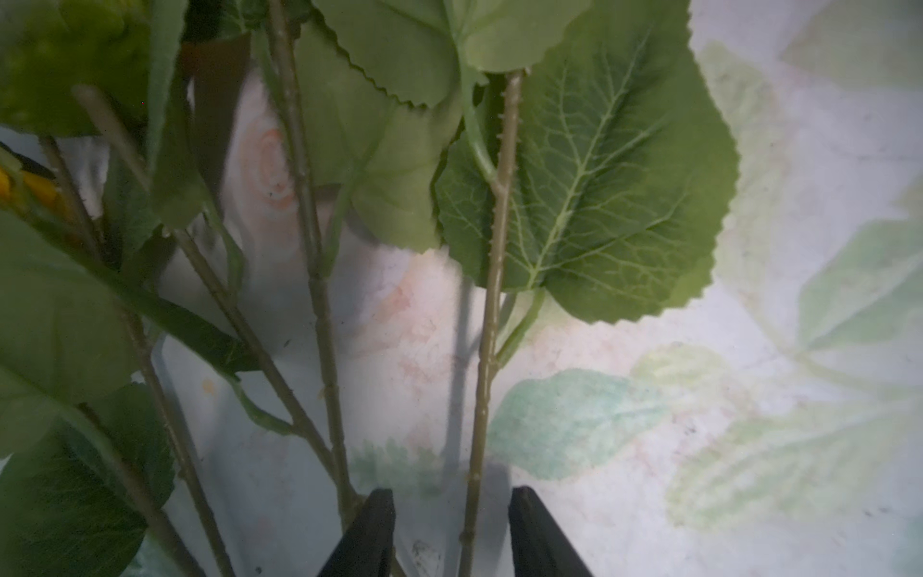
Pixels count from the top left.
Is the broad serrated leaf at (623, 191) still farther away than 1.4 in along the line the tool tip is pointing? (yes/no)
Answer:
No.
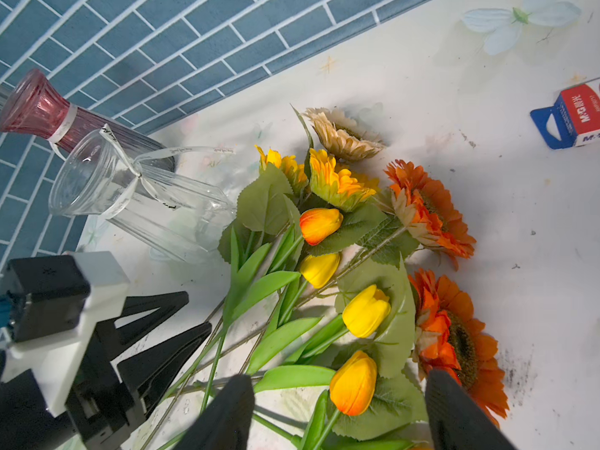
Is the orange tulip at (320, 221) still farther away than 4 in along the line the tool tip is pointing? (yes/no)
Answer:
Yes.
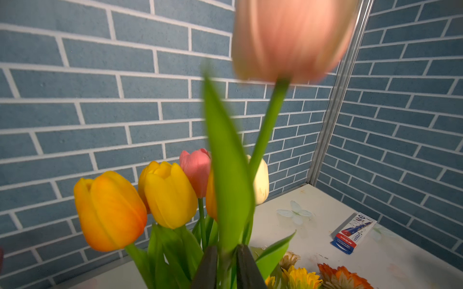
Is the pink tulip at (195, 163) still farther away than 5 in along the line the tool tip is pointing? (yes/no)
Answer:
No.
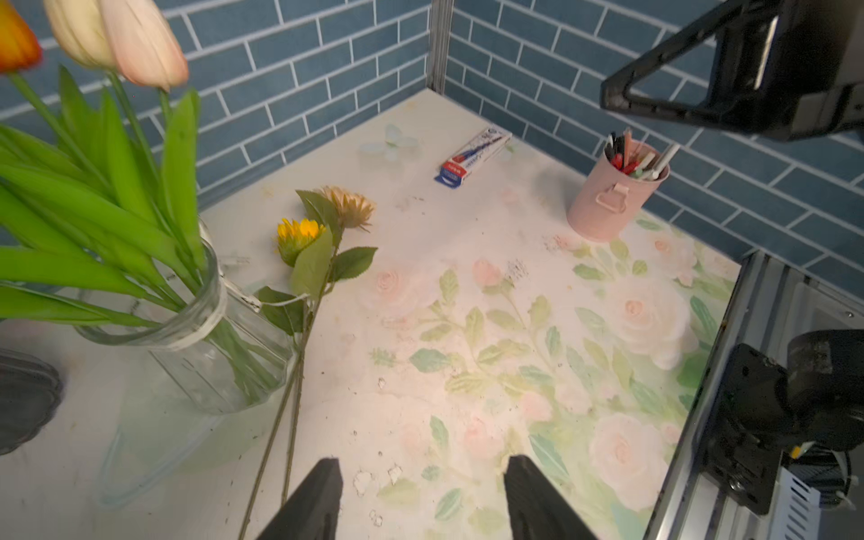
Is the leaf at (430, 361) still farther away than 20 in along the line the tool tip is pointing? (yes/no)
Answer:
No.
